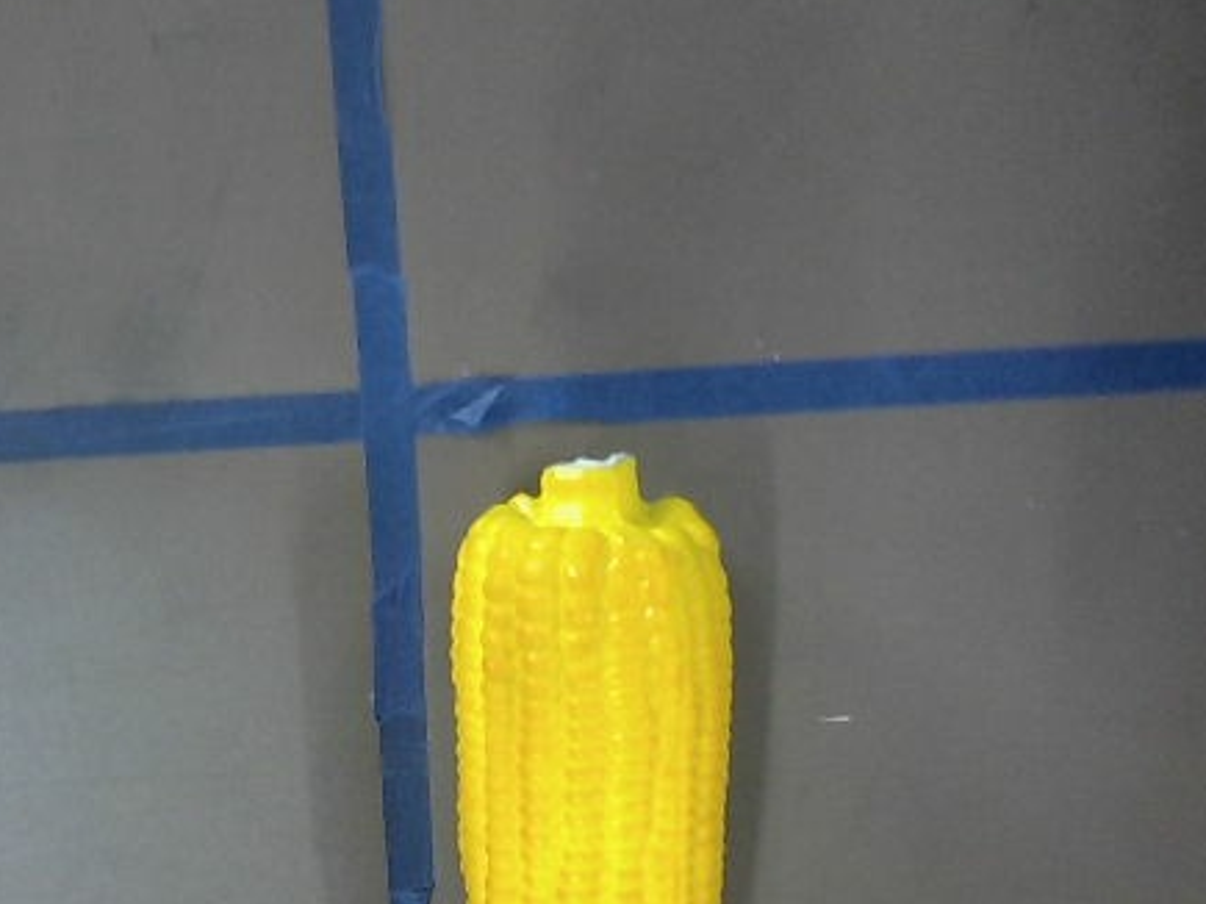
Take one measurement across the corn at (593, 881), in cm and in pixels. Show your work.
Actual span ~ 4.8 cm
Edge pixels: (467, 881), (722, 881)
Span in pixels = 722 - 467 = 255 px
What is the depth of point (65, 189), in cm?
23.7
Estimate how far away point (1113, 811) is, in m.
0.28
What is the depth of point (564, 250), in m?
0.24
